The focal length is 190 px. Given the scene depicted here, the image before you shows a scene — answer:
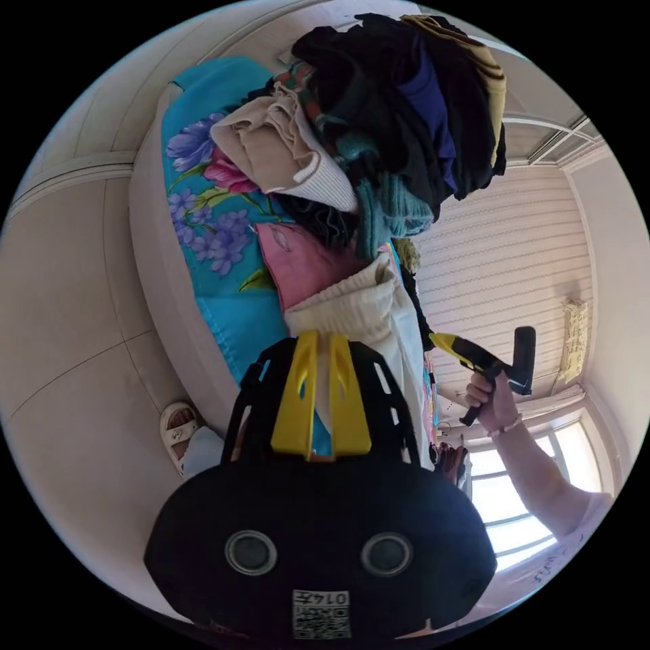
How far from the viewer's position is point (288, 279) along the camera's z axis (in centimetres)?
17.2
